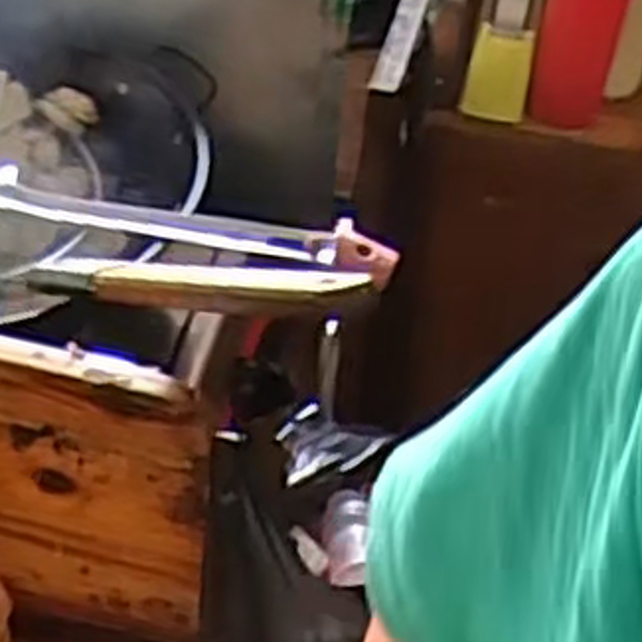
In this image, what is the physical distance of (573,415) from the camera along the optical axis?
0.32 m

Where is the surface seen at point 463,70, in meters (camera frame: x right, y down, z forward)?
(0.124, -0.219, 1.131)

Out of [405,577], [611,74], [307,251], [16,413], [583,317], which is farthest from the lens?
[611,74]

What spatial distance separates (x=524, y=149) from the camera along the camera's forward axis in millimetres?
1183

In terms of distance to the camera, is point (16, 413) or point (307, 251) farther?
point (307, 251)

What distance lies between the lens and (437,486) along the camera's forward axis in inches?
14.38

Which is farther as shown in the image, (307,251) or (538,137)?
(538,137)

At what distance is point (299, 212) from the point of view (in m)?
1.17

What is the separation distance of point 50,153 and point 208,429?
1.390 ft

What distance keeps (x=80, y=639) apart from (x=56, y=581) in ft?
0.21

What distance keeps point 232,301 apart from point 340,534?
0.808 ft

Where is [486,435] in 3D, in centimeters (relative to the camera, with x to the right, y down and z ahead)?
(4.4, 3.0, 34.9)

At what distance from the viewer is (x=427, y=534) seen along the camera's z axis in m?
0.37

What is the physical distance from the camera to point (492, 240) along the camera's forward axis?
1.25 meters

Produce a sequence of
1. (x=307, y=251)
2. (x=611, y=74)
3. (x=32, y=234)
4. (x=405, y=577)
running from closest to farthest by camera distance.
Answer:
(x=405, y=577) → (x=307, y=251) → (x=32, y=234) → (x=611, y=74)

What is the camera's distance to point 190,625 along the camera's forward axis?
778mm

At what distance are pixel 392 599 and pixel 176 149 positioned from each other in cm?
64.0

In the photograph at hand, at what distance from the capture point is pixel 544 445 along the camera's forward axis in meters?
0.33

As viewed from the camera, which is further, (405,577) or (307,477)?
(307,477)

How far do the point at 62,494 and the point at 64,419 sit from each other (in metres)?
0.06

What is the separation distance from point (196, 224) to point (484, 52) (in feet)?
1.31

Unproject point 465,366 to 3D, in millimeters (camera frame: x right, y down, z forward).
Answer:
(147, 46, 1338)

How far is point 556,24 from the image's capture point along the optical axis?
1.10 metres
